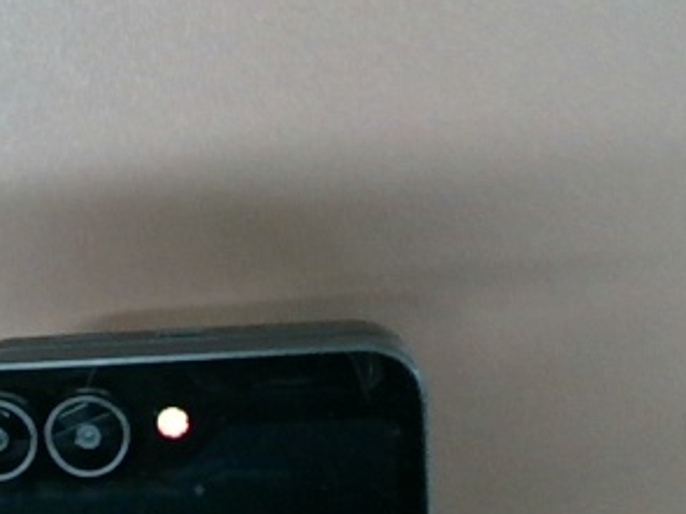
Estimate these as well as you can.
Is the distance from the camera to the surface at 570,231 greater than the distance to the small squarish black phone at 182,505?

Yes

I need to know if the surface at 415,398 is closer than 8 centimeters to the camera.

No

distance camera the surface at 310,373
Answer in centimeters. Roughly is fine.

14 centimeters

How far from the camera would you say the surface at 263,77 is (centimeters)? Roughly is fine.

18 centimeters

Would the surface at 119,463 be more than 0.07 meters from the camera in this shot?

Yes

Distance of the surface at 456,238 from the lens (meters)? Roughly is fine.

0.19 meters

